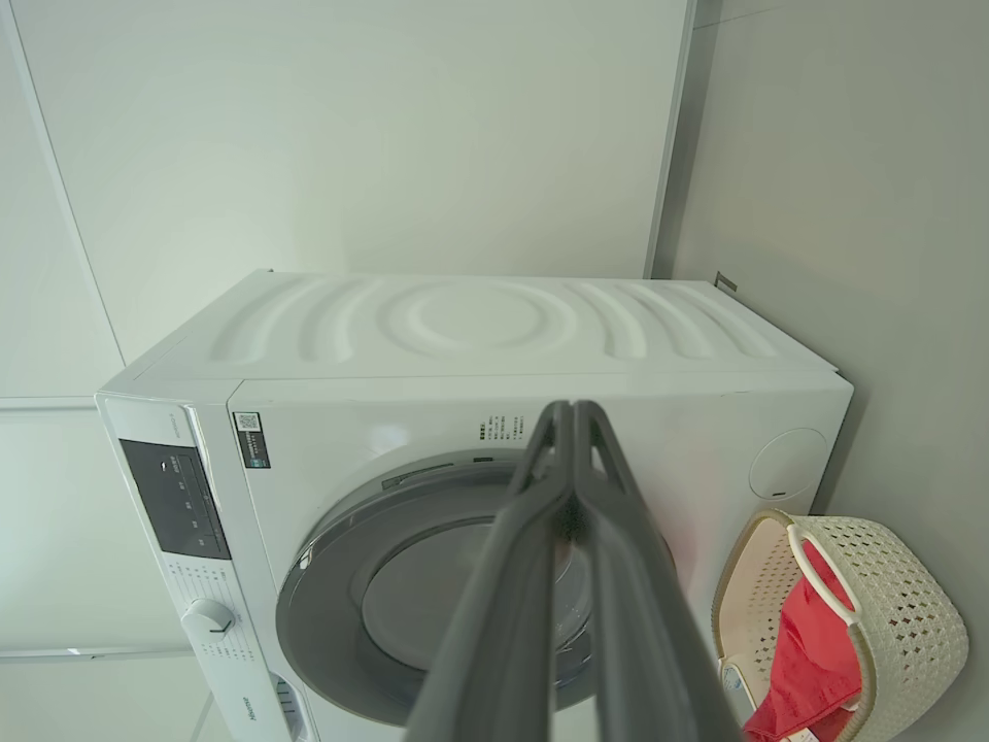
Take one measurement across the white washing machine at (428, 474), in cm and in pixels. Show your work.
Physical size ≈ 85.5 cm
Opposite edges: (158, 556), (819, 357)
Size in the image = √((819 - 158)² + (556 - 357)²) = 690 px
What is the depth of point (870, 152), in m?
0.620
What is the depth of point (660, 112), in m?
1.010
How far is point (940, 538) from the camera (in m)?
0.504
